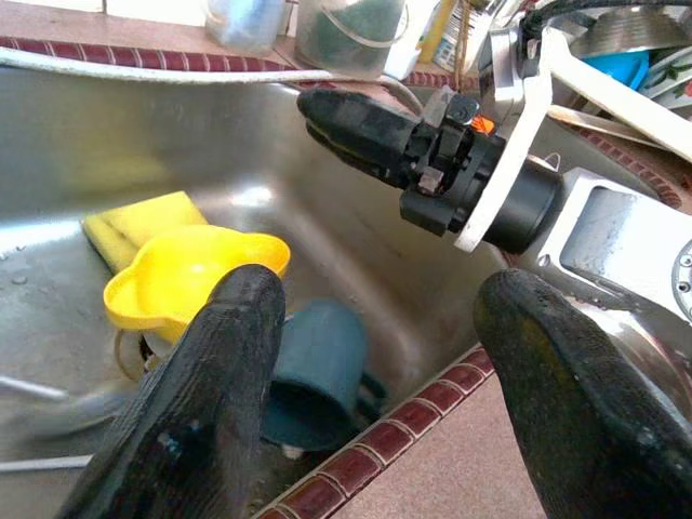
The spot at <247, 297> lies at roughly 0.086 m from the camera.
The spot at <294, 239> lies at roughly 0.471 m from the camera.
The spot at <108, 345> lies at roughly 0.325 m from the camera.
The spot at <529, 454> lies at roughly 0.080 m from the camera.
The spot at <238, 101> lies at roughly 0.391 m from the camera.
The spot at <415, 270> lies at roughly 0.406 m from the camera.
